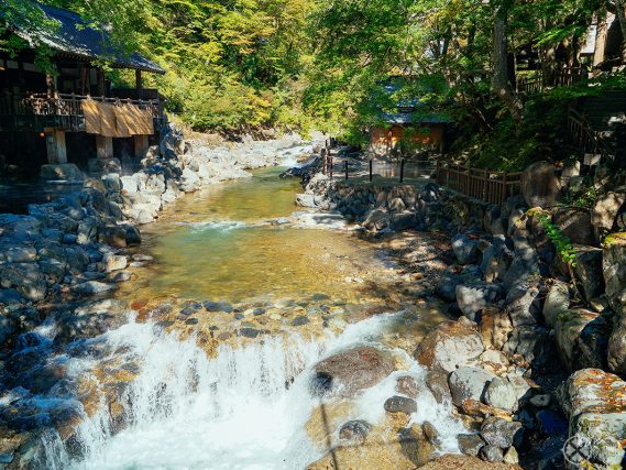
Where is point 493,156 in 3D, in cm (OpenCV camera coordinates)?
(716, -310, 1802)

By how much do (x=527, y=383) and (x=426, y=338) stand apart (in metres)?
2.35

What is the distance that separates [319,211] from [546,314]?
1511 centimetres

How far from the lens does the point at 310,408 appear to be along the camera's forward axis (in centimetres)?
906

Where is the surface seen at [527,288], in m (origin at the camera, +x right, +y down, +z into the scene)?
(4.97, 1.25, 10.53)

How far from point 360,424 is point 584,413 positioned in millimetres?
3624

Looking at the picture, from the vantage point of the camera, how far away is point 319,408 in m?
8.97

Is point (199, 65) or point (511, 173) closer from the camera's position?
point (511, 173)

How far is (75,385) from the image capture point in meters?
9.24

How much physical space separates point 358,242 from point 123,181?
45.6 feet

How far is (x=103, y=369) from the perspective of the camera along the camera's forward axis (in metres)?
9.83

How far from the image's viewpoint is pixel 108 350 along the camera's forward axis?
1050 centimetres

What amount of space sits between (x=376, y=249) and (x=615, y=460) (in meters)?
12.2

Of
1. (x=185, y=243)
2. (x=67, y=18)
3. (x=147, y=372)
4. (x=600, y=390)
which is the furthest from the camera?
(x=67, y=18)

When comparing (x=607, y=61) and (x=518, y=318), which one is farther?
(x=607, y=61)

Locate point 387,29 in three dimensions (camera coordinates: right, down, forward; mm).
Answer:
(2841, -7804, 17286)

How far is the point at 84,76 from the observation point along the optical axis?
24.2m

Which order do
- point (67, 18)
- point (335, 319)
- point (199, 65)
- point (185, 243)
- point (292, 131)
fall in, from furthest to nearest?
point (292, 131), point (199, 65), point (67, 18), point (185, 243), point (335, 319)

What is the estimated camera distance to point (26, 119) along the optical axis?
801 inches

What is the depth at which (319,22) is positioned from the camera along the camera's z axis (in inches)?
751

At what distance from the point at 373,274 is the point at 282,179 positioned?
2171cm

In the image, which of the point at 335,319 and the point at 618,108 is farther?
the point at 618,108

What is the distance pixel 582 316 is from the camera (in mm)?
8793
